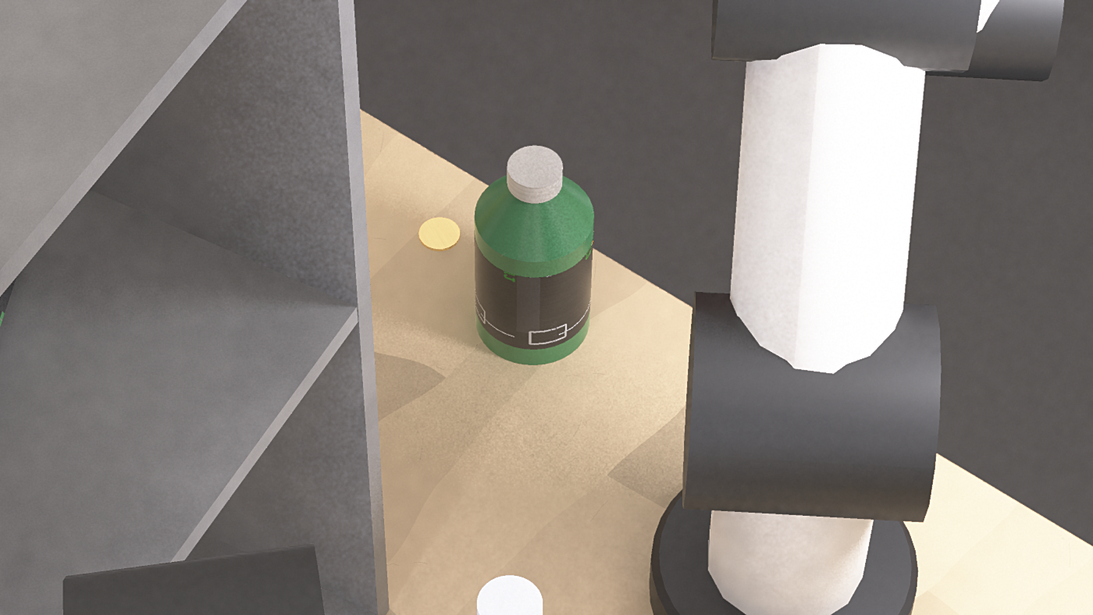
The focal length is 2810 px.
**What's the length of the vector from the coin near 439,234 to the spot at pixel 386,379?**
0.11 metres.

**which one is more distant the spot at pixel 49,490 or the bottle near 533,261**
The bottle near 533,261.

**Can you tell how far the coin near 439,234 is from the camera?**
1.66 metres.

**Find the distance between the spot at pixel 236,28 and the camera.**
1.17 metres.

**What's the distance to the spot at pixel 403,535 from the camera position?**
1.53 metres.

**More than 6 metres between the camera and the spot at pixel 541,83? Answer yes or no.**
No.

